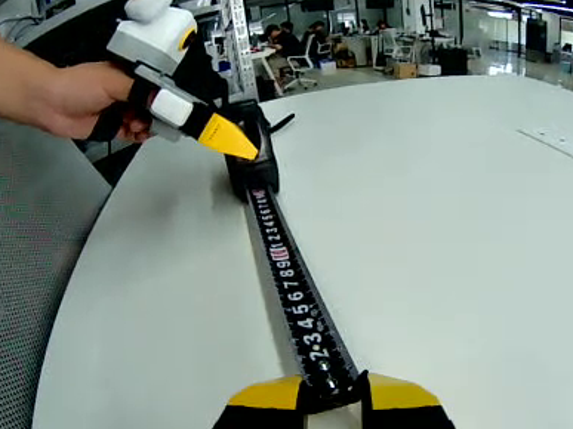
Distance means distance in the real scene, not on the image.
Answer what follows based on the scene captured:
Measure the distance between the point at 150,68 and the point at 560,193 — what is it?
395mm

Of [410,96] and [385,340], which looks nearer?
[385,340]

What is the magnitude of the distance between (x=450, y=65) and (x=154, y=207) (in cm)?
483.9

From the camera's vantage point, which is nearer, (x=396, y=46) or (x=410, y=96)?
(x=410, y=96)

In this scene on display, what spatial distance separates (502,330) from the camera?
12.9cm

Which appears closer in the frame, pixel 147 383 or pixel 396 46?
pixel 147 383

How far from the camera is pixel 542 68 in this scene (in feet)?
11.964

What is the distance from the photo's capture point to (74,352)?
0.169 meters

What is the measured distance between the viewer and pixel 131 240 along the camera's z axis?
0.278m

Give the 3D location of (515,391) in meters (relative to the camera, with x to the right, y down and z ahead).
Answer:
(0.104, 0.082, 0.099)

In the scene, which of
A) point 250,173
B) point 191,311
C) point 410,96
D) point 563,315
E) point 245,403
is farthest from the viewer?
point 410,96

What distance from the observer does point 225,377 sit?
144 mm

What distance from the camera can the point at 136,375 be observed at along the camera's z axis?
0.151 metres

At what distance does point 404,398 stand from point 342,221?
0.169 m

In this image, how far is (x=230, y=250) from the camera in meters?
0.235

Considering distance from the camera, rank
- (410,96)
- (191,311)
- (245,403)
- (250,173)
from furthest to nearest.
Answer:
(410,96) → (250,173) → (191,311) → (245,403)

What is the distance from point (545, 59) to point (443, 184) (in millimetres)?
6480

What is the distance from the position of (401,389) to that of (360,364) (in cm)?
5.6

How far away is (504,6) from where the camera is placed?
4.002 metres

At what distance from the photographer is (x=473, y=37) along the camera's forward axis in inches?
174.78

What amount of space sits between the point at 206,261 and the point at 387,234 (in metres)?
0.134

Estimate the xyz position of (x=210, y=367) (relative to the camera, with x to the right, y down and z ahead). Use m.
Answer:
(-0.042, 0.081, 0.151)

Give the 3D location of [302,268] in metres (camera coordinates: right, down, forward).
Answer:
(0.009, 0.030, 0.172)
